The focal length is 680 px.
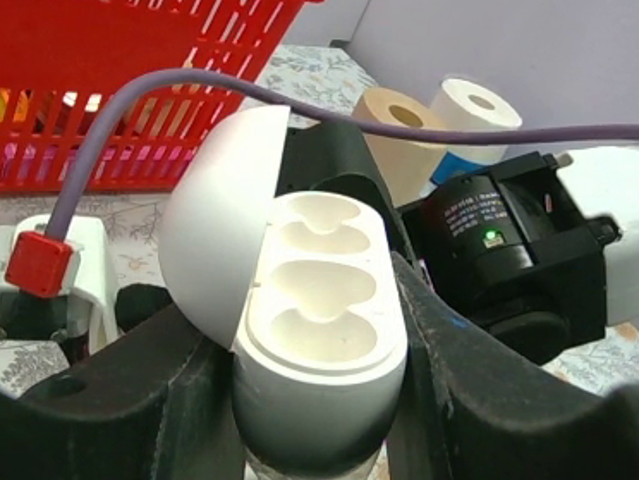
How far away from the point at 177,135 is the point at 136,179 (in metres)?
0.057

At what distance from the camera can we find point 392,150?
0.659 m

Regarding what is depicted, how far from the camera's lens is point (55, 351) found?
44.5cm

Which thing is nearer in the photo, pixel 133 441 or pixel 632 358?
pixel 133 441

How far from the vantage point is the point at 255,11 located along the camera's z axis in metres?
0.483

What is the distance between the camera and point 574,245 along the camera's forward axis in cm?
25.8

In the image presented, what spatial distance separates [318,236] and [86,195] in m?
0.491

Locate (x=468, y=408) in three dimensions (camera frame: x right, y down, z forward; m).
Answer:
(0.015, 0.016, 0.067)

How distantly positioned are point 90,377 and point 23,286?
16.6cm

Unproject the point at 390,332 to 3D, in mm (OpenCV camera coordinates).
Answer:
(10, 13, 94)

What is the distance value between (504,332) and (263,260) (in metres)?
0.172

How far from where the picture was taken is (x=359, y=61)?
109.5 centimetres

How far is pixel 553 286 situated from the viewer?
0.858 feet

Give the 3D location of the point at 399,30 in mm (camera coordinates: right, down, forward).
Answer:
(125, -326, 1024)

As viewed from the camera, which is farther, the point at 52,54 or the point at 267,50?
the point at 267,50

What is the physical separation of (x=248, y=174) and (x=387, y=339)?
1.22 inches

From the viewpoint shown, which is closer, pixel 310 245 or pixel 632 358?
pixel 310 245

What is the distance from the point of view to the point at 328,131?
0.790ft

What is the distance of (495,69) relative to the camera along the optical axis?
3.021ft

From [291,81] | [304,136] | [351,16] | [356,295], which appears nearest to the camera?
[356,295]

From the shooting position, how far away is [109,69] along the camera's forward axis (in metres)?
0.463

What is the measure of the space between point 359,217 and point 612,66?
31.53 inches

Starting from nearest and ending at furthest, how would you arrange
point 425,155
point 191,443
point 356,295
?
point 191,443 < point 356,295 < point 425,155
